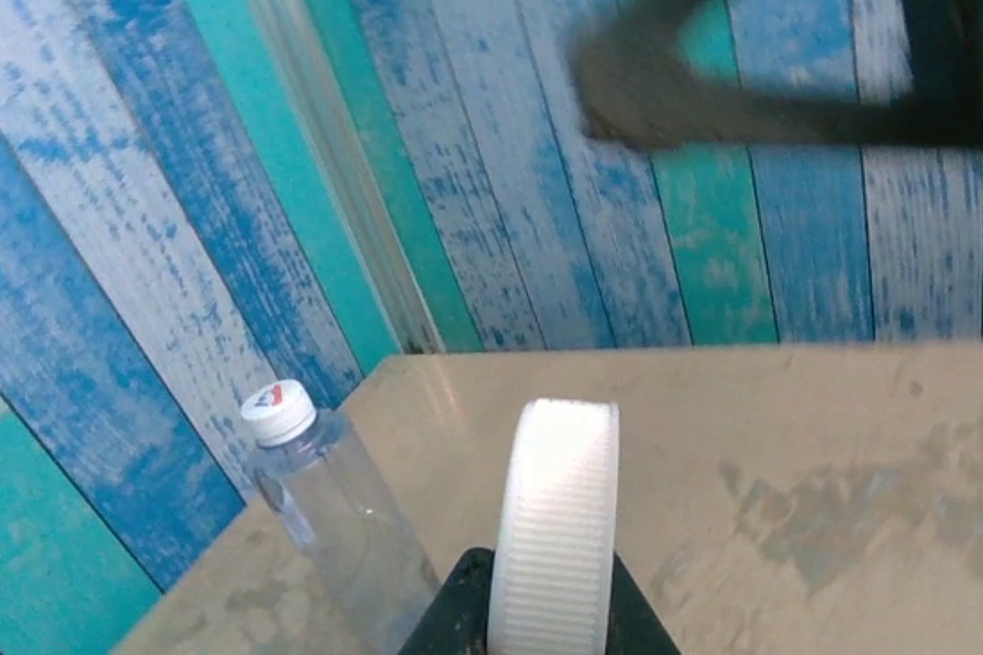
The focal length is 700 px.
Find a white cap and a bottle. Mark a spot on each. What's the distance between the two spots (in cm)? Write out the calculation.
White cap: pixel (278, 412), depth ≈ 32.9 cm
Bottle: pixel (314, 471), depth ≈ 33.6 cm
Difference across the image ≈ 3.3 cm
Depth difference = 33.6 − 32.9 = 0.7 cm
Total distance = √(difference across the image² + depth difference²) = √(3.3² + 0.7²) = 3.4 cm
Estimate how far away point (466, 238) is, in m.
0.72
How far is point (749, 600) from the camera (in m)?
0.38
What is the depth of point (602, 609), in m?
0.07
